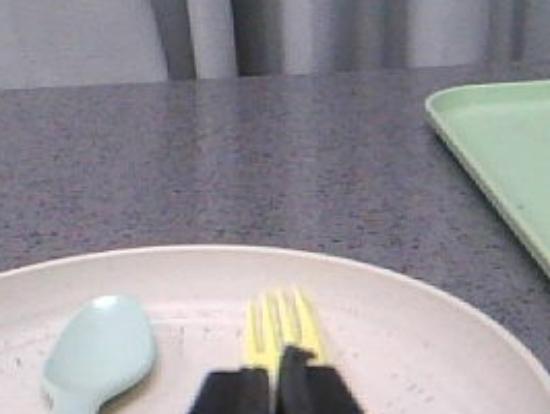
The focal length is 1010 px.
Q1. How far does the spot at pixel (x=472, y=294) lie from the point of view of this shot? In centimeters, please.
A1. Approximately 35.9 cm.

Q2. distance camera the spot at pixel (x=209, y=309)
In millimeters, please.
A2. Roughly 333 mm.

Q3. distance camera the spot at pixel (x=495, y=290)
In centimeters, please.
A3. Close to 36.1 cm.

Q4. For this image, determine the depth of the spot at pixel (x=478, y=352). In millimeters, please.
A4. Close to 279 mm.

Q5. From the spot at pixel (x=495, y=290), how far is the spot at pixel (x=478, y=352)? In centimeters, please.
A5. Approximately 8.5 cm.

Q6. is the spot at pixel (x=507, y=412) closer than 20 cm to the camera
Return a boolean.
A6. false

